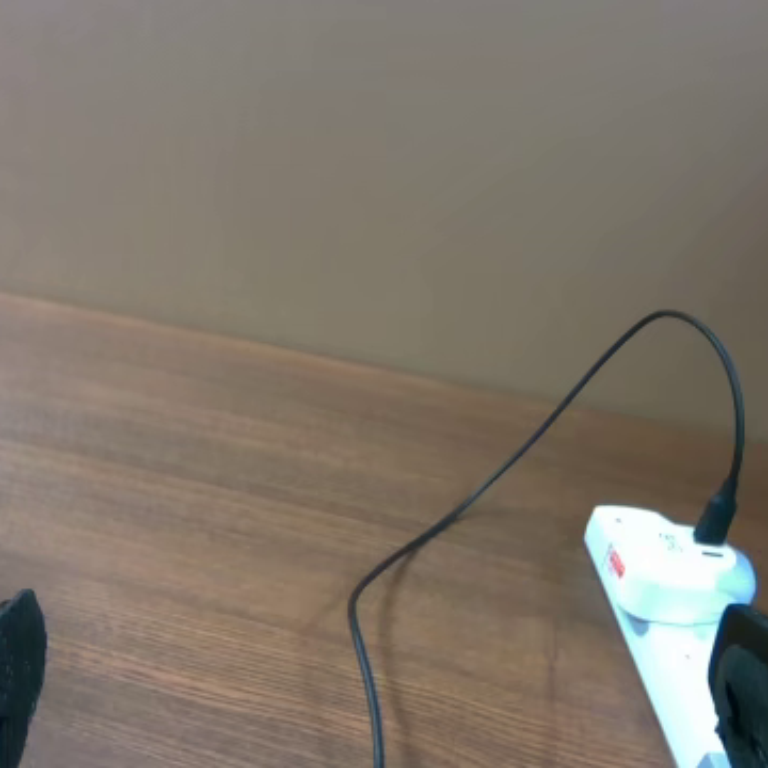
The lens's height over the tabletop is 26 cm.
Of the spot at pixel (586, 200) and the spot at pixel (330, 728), the spot at pixel (330, 728) is lower.
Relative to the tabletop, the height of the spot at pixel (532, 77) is 26 cm.
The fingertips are 18 cm off the tabletop.
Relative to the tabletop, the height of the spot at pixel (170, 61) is 23 cm.
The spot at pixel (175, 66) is 22 cm above the tabletop.
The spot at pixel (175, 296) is 3 cm above the tabletop.
